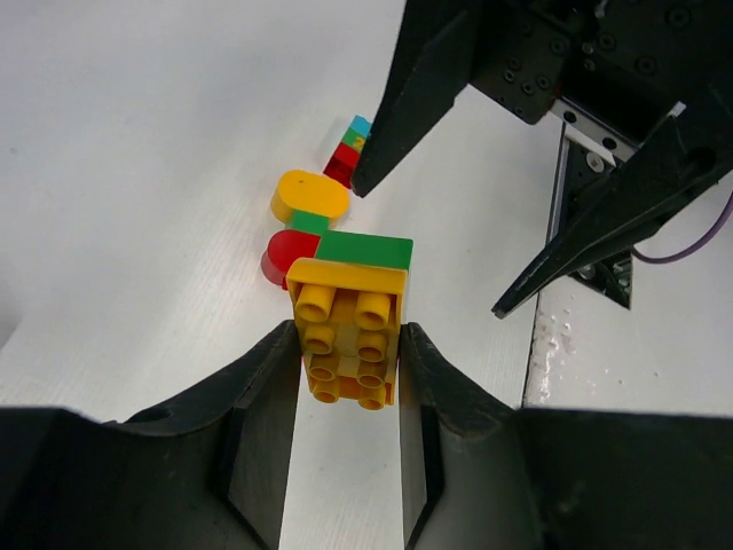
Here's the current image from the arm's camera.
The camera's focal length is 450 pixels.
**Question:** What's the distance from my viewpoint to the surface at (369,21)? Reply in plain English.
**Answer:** Along the camera's viewing axis, the surface at (369,21) is 516 mm out.

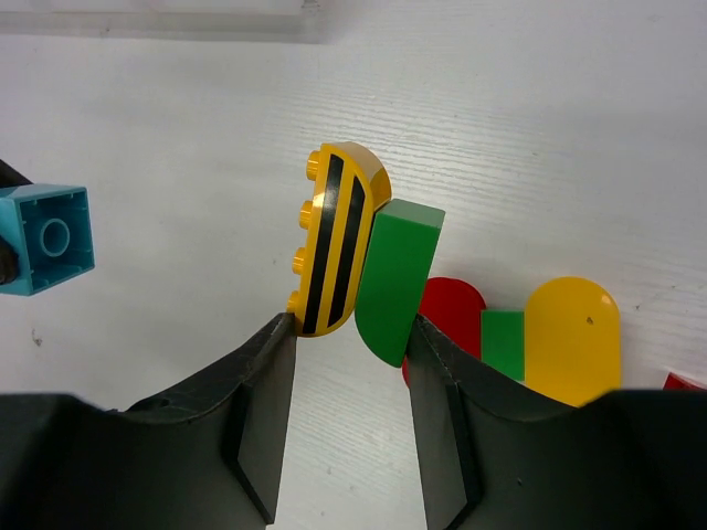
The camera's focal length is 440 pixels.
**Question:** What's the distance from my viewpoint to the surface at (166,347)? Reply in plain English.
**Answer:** Along the camera's viewing axis, the surface at (166,347) is 317 mm out.

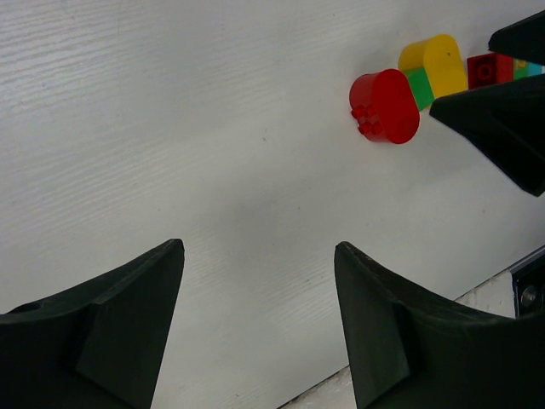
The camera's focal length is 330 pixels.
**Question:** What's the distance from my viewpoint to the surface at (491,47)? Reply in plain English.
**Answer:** Along the camera's viewing axis, the surface at (491,47) is 239 mm out.

